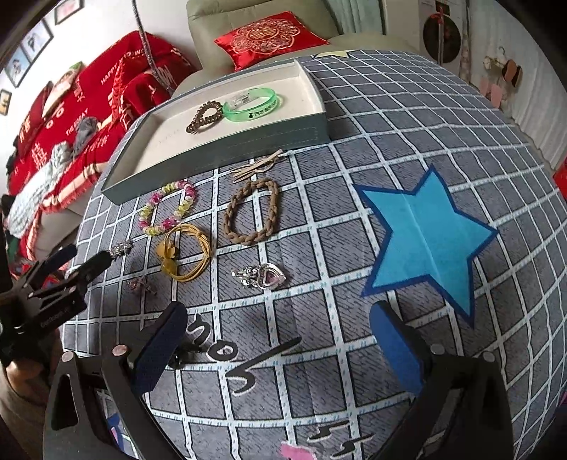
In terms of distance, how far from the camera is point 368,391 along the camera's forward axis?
9.8cm

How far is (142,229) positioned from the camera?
0.661 feet

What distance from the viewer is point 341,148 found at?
18.4 cm

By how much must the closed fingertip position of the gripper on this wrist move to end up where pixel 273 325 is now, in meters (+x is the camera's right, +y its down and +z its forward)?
(-0.004, 0.016, 0.002)

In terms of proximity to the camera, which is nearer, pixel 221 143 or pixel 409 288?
pixel 409 288

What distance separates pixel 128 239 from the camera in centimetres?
20.3

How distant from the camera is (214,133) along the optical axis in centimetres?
24.3

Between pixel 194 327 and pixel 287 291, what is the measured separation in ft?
0.242

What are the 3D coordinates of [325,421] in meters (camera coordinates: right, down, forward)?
(0.028, 0.108, 0.094)

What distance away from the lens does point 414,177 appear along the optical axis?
15.3cm

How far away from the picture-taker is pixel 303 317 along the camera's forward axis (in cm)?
12.9

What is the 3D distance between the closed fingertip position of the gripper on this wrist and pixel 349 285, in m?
0.045

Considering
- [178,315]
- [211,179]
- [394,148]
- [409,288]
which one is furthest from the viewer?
[211,179]

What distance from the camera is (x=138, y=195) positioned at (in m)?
0.233

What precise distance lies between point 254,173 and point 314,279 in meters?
0.113

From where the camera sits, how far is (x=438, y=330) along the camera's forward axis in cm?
10.1

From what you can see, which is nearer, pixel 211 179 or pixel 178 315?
pixel 178 315

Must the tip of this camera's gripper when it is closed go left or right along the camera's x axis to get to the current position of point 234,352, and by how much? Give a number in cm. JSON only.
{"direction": "left", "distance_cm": 2.9}

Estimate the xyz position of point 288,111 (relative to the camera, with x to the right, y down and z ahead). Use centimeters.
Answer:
(1.3, -15.9, 23.1)

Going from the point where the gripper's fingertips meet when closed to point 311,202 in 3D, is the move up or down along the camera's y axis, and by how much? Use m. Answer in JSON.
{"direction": "up", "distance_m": 0.066}

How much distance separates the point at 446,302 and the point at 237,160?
21.7 centimetres

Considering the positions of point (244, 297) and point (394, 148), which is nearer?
point (244, 297)

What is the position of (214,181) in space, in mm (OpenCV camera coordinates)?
(-63, -60, 205)

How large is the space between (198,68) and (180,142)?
149.7cm

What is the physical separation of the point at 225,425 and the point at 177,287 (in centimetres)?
11.4

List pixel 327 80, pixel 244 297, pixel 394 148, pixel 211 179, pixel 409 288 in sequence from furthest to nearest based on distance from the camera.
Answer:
pixel 327 80 > pixel 211 179 > pixel 394 148 > pixel 244 297 > pixel 409 288

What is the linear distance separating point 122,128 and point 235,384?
1110 millimetres
